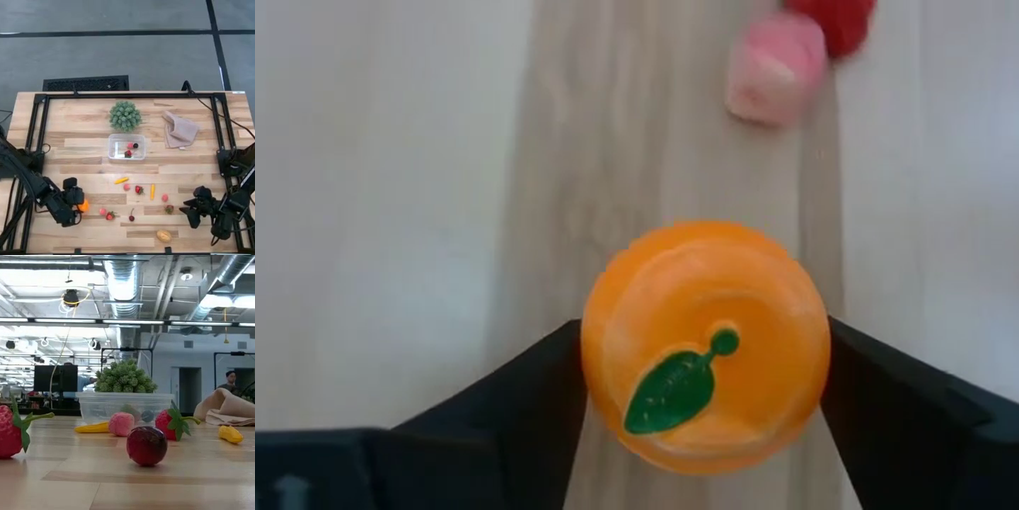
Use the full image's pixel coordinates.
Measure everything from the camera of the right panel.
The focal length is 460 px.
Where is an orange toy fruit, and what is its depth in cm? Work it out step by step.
Pixel: (704, 347)
Edge pixels: (704, 221), (704, 474)
Size in pixels = 474 - 221 = 253 px
Physical size: about 4.8 cm
Distance from the camera = focal length * physical size / size in pixels = 460 * 4.8 / 253 = 8.7 cm
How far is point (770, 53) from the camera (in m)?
0.13
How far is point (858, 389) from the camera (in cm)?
8.4
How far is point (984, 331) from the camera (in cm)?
14.7
